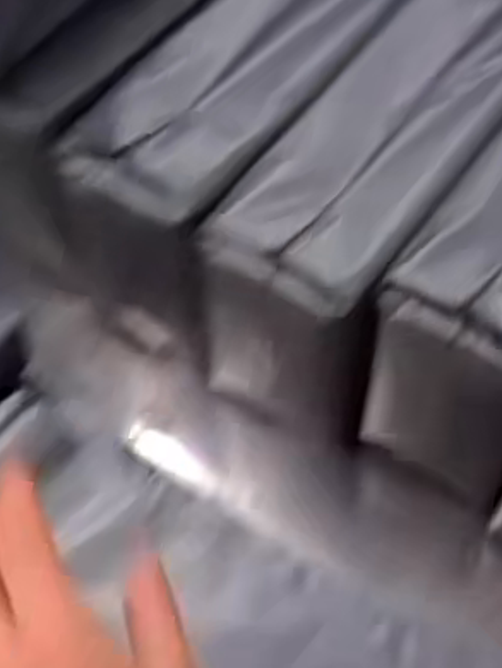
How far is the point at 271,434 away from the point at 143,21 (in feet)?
0.760

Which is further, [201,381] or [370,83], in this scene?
[201,381]

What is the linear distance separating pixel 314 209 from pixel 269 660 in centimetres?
21.4

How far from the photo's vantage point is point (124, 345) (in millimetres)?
641

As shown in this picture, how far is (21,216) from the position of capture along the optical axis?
2.204 ft

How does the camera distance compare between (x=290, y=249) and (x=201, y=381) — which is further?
(x=201, y=381)

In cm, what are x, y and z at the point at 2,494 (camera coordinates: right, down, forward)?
(-9.1, 5.9, 39.7)

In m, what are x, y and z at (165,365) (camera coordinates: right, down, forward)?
(-0.050, 0.020, 0.640)

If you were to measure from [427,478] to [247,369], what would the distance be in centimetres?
11.9

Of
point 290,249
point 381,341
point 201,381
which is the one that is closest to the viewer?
point 290,249

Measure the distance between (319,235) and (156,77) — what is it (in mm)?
129

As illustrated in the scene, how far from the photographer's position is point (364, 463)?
1.938 ft

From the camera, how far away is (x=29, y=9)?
0.572m

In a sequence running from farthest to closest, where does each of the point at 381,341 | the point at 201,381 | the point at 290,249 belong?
1. the point at 201,381
2. the point at 381,341
3. the point at 290,249

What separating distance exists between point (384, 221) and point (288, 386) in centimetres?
12.5

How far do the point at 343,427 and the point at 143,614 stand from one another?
0.252m

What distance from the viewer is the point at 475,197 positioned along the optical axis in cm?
51.3

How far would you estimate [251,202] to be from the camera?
0.517 metres

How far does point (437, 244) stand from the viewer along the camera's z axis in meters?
0.495

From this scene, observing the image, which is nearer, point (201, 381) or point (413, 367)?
point (413, 367)

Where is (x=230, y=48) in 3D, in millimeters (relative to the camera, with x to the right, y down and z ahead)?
(-10, -144, 580)

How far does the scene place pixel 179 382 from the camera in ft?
2.090

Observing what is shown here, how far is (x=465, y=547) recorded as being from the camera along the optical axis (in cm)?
58.9
